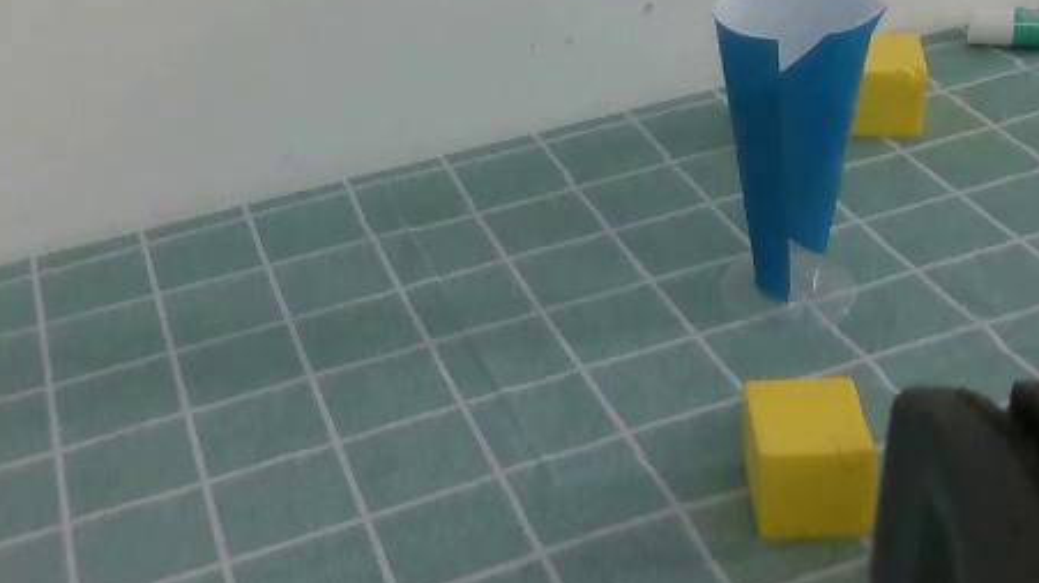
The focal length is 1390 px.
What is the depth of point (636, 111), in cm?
73.4
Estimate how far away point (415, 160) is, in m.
0.715
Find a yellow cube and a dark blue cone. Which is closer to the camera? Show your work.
Yellow cube: at (809, 441), depth ≈ 45.3 cm
Dark blue cone: at (793, 35), depth ≈ 52.8 cm
Comparison: 45.3 < 52.8
Answer: yellow cube
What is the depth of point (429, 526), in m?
0.488
